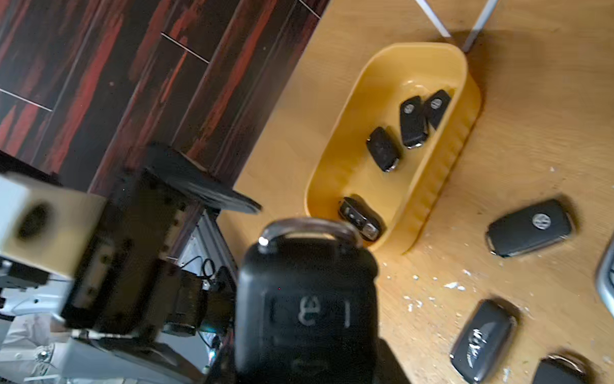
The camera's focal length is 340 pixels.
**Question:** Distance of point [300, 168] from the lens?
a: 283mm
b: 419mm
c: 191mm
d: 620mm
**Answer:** d

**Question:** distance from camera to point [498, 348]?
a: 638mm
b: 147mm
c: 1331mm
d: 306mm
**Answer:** d

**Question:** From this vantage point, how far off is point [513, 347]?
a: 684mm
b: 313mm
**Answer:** b

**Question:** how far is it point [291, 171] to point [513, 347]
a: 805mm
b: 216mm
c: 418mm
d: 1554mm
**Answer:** c

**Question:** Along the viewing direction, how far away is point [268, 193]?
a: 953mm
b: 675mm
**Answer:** b

